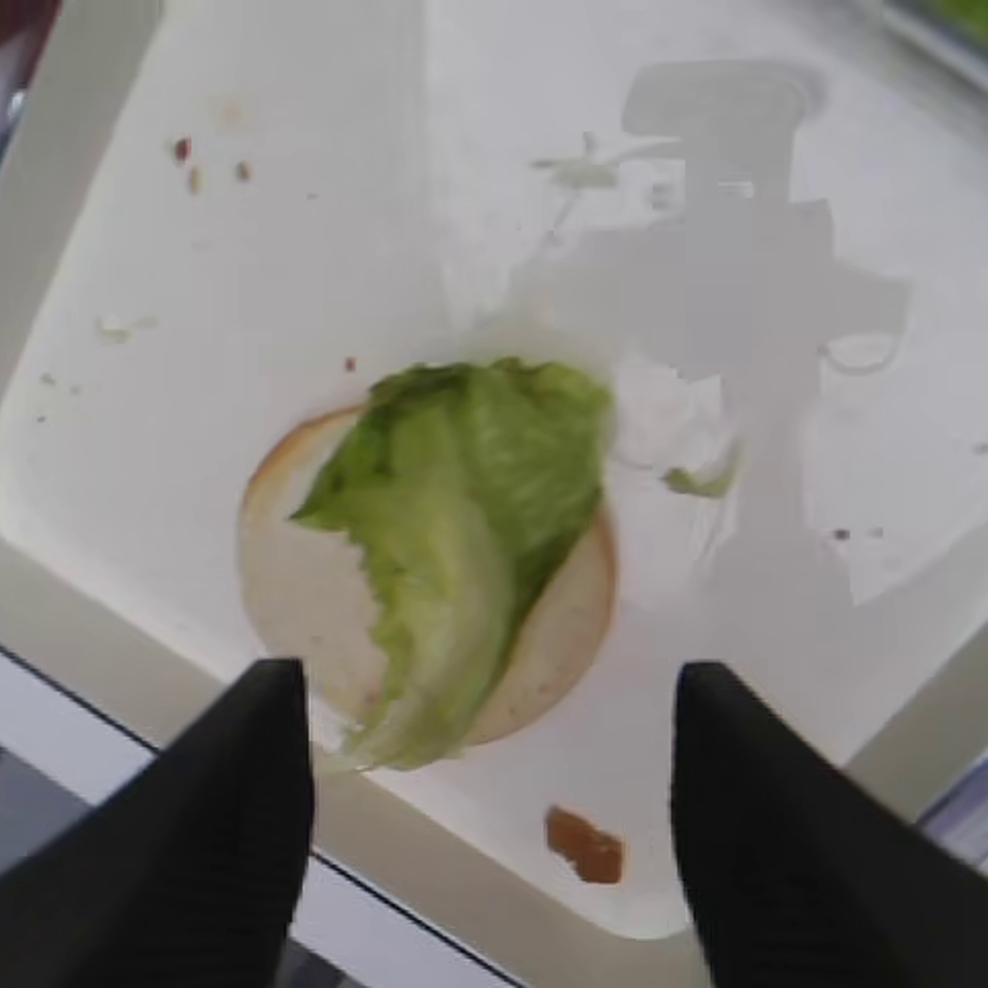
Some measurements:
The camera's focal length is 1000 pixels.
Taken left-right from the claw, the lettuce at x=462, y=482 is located 6 mm to the left.
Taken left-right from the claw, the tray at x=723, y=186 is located 50 mm to the right.
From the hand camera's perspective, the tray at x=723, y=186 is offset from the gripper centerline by 50 mm up.
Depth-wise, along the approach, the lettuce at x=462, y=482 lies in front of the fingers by 95 mm.
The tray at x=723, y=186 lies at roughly 213 mm from the camera.
